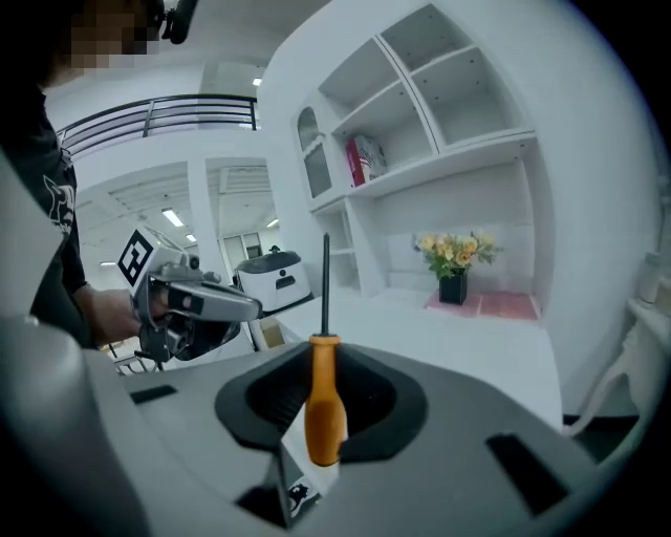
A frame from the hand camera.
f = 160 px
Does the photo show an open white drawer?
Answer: No.
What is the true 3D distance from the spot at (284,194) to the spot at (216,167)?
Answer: 107.4 centimeters.
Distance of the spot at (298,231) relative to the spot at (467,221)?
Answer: 135.4 centimeters.
